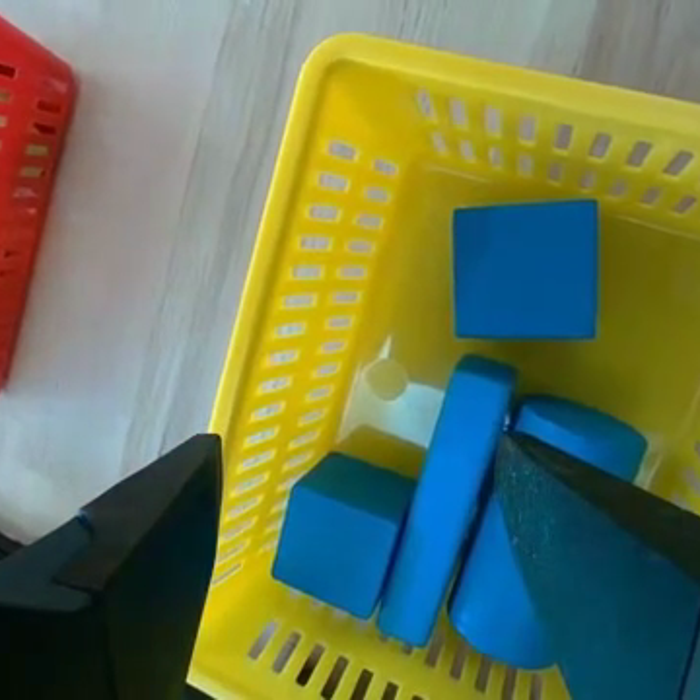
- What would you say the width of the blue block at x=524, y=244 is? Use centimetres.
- About 3.0 centimeters
